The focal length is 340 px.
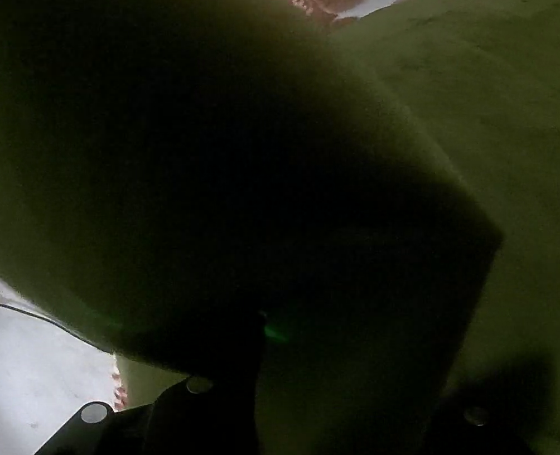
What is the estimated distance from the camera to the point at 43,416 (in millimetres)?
700

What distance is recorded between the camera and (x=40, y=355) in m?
0.674

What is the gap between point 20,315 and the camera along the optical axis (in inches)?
24.85

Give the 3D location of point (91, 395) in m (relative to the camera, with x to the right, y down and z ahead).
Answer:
(-0.523, 0.458, 0.762)

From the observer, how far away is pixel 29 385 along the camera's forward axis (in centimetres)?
66.7

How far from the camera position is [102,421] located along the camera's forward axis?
70mm

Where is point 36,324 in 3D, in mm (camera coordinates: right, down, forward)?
(-593, 229, 657)

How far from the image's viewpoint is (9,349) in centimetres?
62.7

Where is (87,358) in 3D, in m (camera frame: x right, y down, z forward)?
(-0.497, 0.334, 0.739)

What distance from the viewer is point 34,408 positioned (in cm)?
68.4

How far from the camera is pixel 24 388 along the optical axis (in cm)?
66.1

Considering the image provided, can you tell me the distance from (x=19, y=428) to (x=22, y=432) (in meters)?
0.016

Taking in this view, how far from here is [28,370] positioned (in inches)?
26.02
